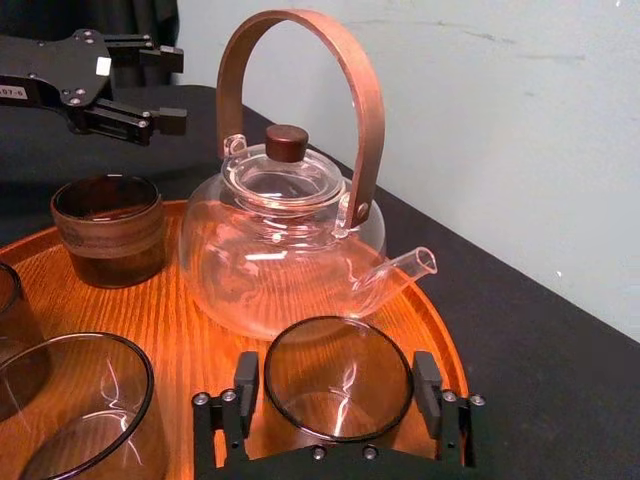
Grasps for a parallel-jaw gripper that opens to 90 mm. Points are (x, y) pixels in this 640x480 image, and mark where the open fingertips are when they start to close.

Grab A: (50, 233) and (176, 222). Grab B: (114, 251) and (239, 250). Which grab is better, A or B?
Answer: A

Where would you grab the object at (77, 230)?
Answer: [[43, 243], [177, 221]]

